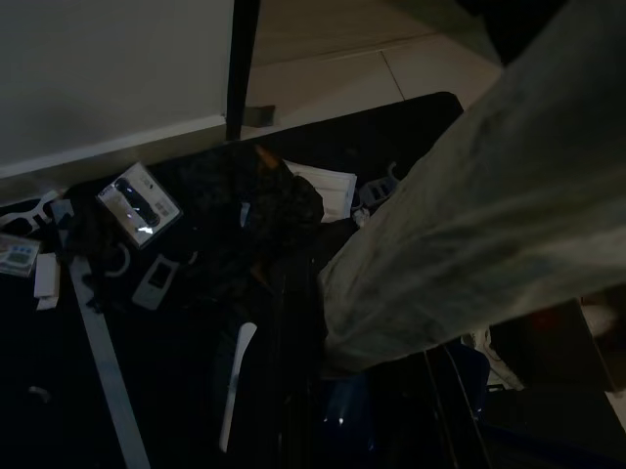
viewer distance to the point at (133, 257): 0.646 meters
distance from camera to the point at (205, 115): 0.705 meters
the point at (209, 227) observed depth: 0.691 meters
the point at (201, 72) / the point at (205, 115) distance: 0.120 meters
